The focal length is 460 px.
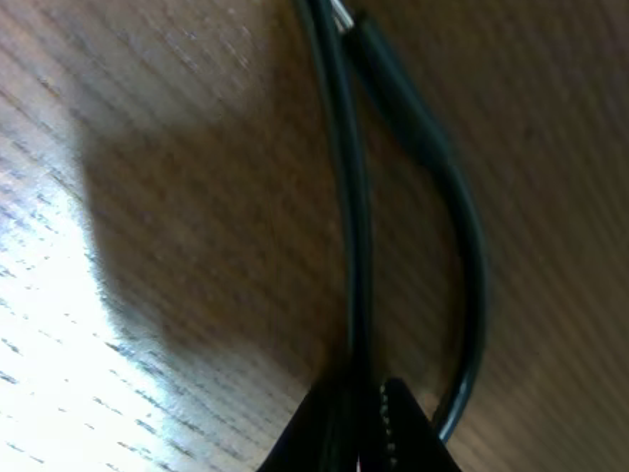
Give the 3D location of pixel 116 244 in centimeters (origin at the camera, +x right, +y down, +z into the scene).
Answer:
(-3.2, 0.1, 8.0)

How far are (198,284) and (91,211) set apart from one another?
2.1 centimetres

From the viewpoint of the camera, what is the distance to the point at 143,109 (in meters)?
0.073

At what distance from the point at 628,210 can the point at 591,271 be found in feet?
0.049

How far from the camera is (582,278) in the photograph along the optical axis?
0.096 metres

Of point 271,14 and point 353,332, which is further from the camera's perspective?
point 353,332

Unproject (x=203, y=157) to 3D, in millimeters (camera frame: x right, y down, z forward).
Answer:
(-18, -13, 76)

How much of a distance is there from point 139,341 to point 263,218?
3.2cm

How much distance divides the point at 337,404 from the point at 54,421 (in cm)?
5.3

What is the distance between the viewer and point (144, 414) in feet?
0.302

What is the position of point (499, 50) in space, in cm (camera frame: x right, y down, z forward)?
(3.2, -3.2, 7.6)

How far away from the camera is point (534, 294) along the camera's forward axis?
95mm

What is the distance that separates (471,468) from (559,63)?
0.311 ft

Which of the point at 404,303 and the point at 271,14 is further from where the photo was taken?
the point at 404,303

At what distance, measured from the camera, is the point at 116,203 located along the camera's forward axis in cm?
7.7

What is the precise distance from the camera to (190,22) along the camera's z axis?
2.74 inches

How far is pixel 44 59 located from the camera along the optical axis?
0.226 feet

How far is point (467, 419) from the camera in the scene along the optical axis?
10.5 cm

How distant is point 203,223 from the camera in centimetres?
8.0
